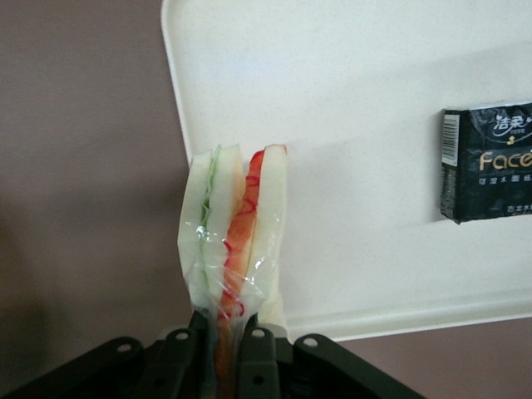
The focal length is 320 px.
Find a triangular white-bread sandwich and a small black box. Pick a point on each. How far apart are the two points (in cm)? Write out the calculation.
Triangular white-bread sandwich: pixel (213, 191), depth ≈ 14.2 cm
Small black box: pixel (486, 145), depth ≈ 19.4 cm
Offset across the image ≈ 15.9 cm
Depth offset = 19.4 - 14.2 = 5.2 cm
Straight-line distance = √(offset across the image² + depth offset²) = √(15.9² + 5.2²) = 16.7 cm
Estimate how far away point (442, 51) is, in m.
0.205
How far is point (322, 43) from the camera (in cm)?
20.3
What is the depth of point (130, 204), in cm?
23.1
